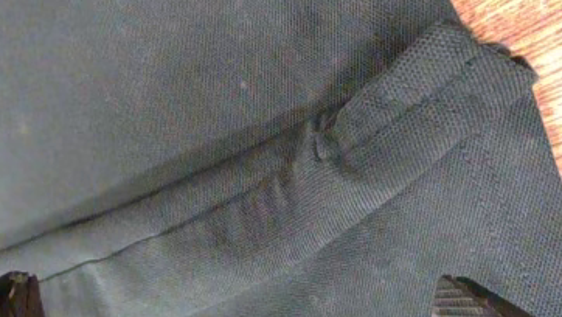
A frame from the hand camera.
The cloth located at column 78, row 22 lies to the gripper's left.
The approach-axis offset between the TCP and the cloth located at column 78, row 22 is 0.10 metres.
